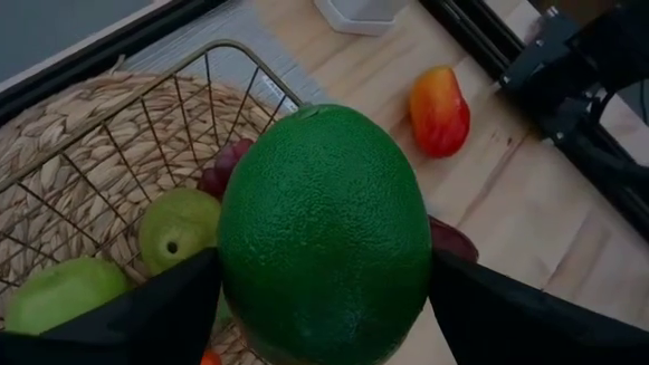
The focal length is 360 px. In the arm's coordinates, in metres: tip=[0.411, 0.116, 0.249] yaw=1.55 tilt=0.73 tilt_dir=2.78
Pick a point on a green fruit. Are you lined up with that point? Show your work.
Green fruit: at (325, 230)
Spot straight below the gripper: (327, 267)
Error right in the image ≈ -0.009 m
Error up in the image ≈ 0.005 m
Image right, in the arm's axes = (cos(yaw), sin(yaw)) = (cos(1.55), sin(1.55)) = (0.021, 1.000)
Image up, in the arm's axes = (-sin(yaw), cos(yaw)) = (-1.000, 0.021)
Move = error right × image right + error up × image up = -0.009 × (0.021, 1.000) + 0.005 × (-1.000, 0.021) = (-0.005, -0.009) m
Goal = tip + move = (0.411, 0.116) + (-0.005, -0.009) = (0.406, 0.107) m
Length of the move = √((-0.005)² + (-0.009)²) = 0.010 m
Lined up (within 0.02 m)? 0.010 < 0.02, so yes
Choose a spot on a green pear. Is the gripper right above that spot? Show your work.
Green pear: at (178, 224)
Spot straight below the gripper: (327, 267)
Error right in the image ≈ -0.050 m
Error up in the image ≈ 0.051 m
Image right, in the arm's axes = (cos(yaw), sin(yaw)) = (cos(1.55), sin(1.55)) = (0.021, 1.000)
Image up, in the arm's axes = (-sin(yaw), cos(yaw)) = (-1.000, 0.021)
Move = error right × image right + error up × image up = -0.050 × (0.021, 1.000) + 0.051 × (-1.000, 0.021) = (-0.052, -0.049) m
Goal = tip + move = (0.411, 0.116) + (-0.052, -0.049) = (0.359, 0.067) m
Length of the move = √((-0.052)² + (-0.049)²) = 0.071 m
Lined up (within 0.02 m)? 0.071 ≥ 0.02, so no
